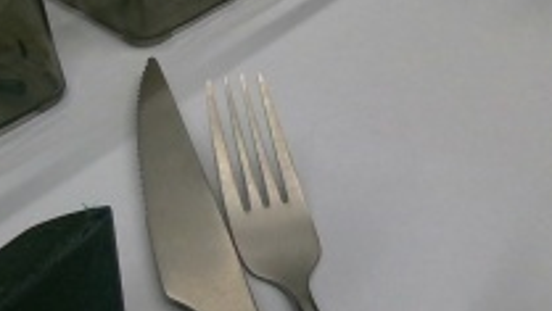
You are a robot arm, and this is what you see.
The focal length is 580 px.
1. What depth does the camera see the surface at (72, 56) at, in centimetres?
Around 23 cm.
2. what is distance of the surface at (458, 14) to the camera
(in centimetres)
The camera is 26 cm from the surface at (458, 14).
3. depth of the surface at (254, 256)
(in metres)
Roughly 0.16 m.
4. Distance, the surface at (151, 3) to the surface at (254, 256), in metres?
0.11 m or so.
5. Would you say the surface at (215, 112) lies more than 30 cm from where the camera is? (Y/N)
N
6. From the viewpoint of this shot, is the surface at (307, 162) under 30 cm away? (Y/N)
Y
